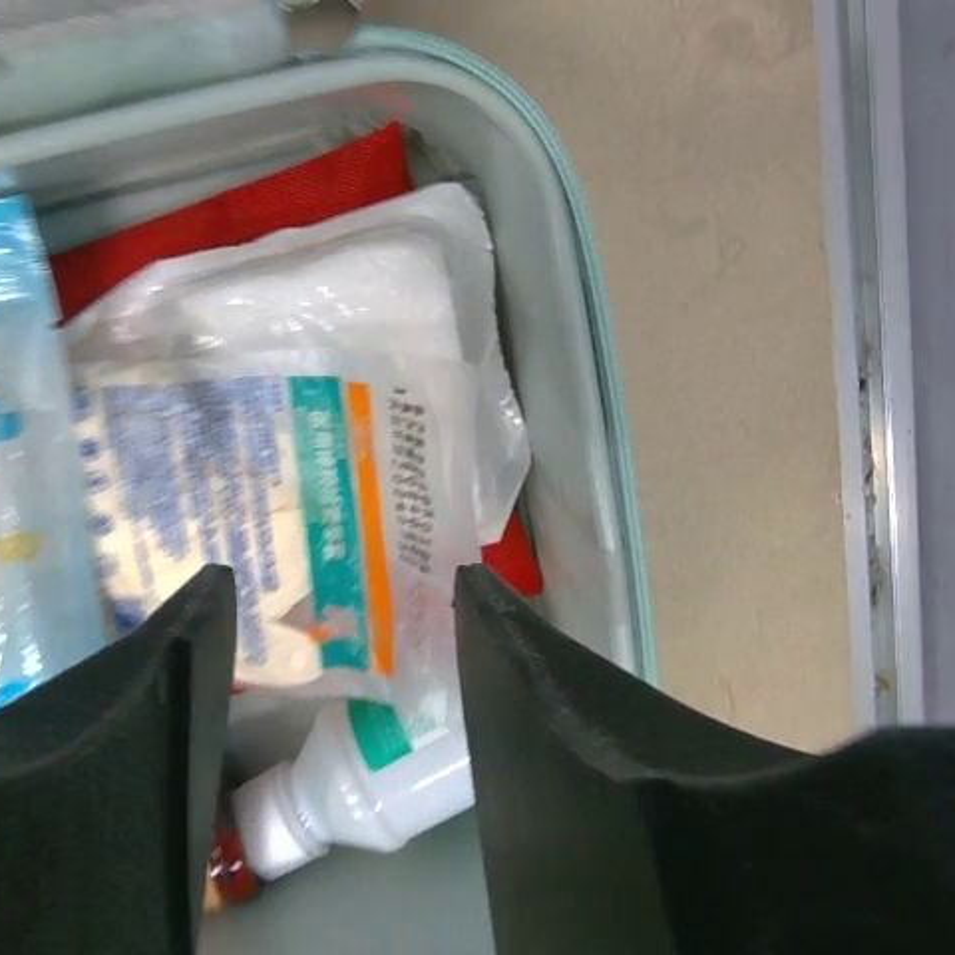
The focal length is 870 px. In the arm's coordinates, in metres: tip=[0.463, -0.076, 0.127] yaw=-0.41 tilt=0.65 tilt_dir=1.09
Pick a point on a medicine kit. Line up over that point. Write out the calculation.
Medicine kit: at (66, 114)
Where the gripper would land: (334, 491)
Gap right in the image ≈ -0.050 m
Gap up in the image ≈ 0.080 m
Image right, in the arm's axes = (cos(yaw), sin(yaw)) = (cos(-0.41), sin(-0.41)) = (0.917, -0.399)
Image up, in the arm's axes = (-sin(yaw), cos(yaw)) = (0.399, 0.917)
Move = gap right · image right + gap up · image up = -0.050 · (0.917, -0.399) + 0.080 · (0.399, 0.917) = (-0.014, 0.093) m
New position = tip + move = (0.463, -0.076) + (-0.014, 0.093) = (0.449, 0.017) m
Length of the move = √((-0.014)² + 0.093²) = 0.094 m
Lined up before moving (within 0.02 m)? 0.094 ≥ 0.02, so no
